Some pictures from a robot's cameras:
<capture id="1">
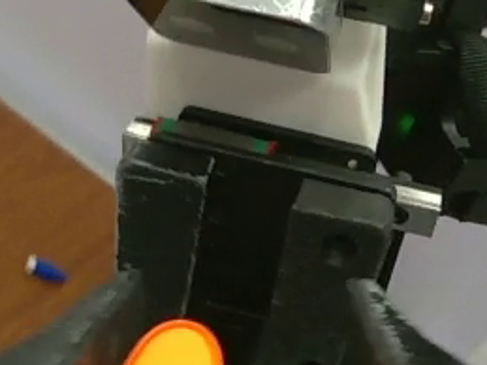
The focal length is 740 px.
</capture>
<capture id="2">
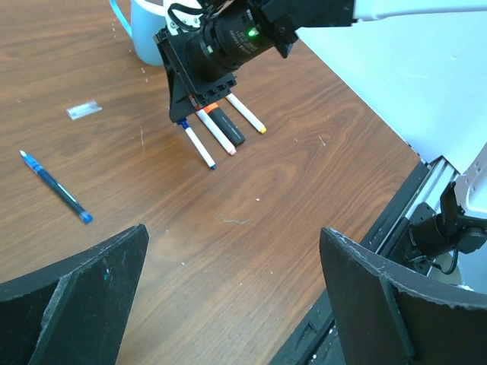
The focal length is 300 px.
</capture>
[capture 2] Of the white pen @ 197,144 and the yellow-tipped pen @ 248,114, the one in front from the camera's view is the white pen.
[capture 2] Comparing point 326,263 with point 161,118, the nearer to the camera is point 326,263.
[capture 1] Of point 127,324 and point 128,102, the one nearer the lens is point 127,324.
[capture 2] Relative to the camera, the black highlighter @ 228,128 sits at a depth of 48.8 centimetres.
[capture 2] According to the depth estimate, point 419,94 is 69.2 centimetres from the camera.
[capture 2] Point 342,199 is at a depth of 52.9 centimetres.
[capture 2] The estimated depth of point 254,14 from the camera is 27.0 centimetres.
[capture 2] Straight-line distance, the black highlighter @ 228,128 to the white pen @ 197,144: 6.5 centimetres.
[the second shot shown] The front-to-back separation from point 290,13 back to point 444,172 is 45.2 centimetres.
